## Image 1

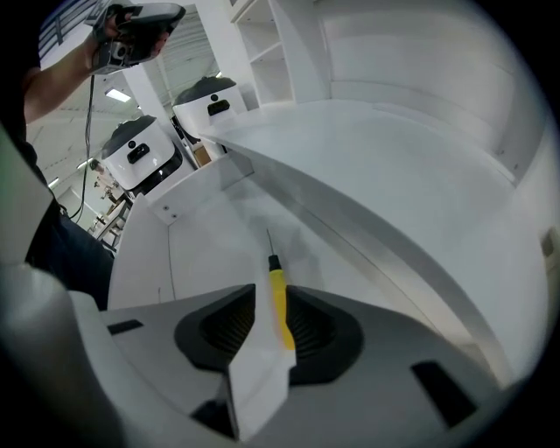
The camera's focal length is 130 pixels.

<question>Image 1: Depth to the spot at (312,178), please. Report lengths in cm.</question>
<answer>8.6 cm</answer>
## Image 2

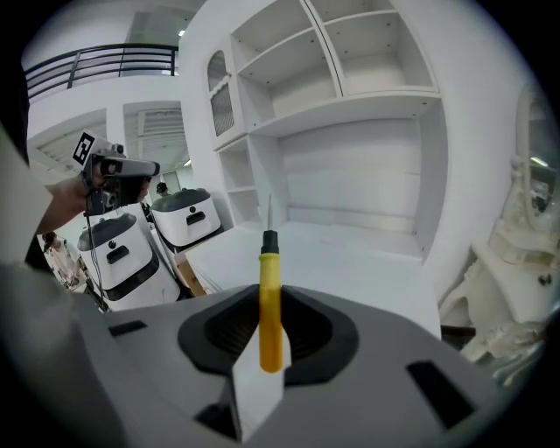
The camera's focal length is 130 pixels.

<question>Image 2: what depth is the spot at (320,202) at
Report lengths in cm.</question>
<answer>70.3 cm</answer>
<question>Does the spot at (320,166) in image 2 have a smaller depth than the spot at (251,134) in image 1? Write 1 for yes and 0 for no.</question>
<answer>0</answer>
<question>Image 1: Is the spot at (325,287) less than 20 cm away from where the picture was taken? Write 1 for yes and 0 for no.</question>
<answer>1</answer>
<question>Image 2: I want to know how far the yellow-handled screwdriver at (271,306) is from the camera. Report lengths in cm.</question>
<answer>9.8 cm</answer>
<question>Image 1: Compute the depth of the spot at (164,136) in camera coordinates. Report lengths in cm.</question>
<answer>69.2 cm</answer>
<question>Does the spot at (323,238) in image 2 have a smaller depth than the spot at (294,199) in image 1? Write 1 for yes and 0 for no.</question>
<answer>0</answer>
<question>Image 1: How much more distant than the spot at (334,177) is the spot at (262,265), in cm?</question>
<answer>11.4 cm</answer>
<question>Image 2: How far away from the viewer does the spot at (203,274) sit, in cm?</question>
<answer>47.3 cm</answer>
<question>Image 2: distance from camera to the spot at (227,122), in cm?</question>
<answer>54.7 cm</answer>
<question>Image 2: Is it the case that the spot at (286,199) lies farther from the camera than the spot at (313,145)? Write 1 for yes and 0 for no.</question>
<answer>1</answer>
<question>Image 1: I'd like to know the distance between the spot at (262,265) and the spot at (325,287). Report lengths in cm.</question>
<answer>9.6 cm</answer>
